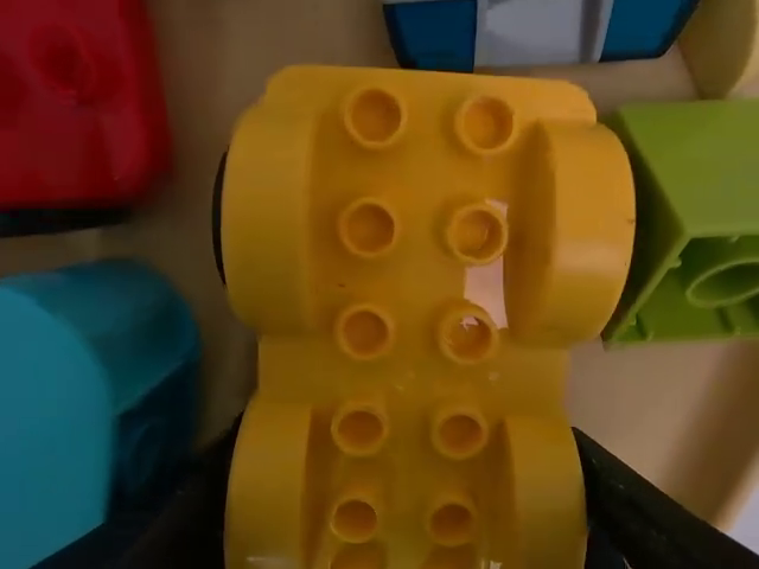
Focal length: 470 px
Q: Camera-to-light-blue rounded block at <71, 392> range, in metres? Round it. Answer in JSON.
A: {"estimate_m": 0.07}
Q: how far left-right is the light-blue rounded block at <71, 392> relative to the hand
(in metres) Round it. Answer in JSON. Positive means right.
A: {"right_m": -0.05}
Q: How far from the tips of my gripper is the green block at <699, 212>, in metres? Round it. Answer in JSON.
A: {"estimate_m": 0.07}
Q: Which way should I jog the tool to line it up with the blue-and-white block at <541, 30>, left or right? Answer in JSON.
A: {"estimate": "right"}
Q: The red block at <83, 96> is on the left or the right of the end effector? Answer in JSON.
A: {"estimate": "left"}
